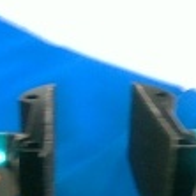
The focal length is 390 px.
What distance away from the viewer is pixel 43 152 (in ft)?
0.27

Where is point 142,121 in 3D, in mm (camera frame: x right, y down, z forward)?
(12, 7, 112)

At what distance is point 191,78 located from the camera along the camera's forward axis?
9.28 inches

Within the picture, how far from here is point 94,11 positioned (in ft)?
0.90

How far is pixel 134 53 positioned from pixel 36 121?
159mm

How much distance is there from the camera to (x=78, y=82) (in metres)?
0.24

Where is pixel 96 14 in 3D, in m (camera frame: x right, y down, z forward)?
(-0.002, -0.057, 0.270)

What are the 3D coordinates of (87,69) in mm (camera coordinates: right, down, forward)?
(-7, -18, 247)

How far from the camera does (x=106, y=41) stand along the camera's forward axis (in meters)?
0.25

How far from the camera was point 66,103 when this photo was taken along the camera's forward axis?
8.91 inches

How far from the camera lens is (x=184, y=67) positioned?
0.24 meters

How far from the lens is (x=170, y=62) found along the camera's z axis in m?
0.24

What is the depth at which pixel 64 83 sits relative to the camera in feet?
0.77

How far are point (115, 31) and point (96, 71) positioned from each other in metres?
0.04

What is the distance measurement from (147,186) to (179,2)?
21.5 centimetres
